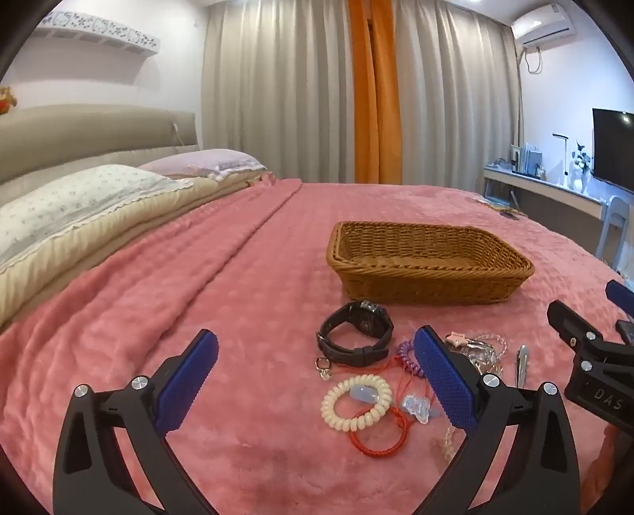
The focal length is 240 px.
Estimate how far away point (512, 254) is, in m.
0.279
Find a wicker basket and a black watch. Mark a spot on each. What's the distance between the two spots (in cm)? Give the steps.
Wicker basket: pixel (364, 265), depth ≈ 25.1 cm
Black watch: pixel (371, 319), depth ≈ 22.7 cm
Offset across the image ≈ 5.1 cm
Depth offset = 25.1 - 22.7 = 2.4 cm
Straight-line distance = sqrt(offset across the image^2 + depth offset^2) = sqrt(5.1^2 + 2.4^2) = 5.6 cm
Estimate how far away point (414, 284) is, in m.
0.259
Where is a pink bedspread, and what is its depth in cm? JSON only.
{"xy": [241, 269], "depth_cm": 38.6}
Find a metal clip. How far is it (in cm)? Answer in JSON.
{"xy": [324, 369], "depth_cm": 20.2}
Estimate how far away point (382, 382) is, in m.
0.165
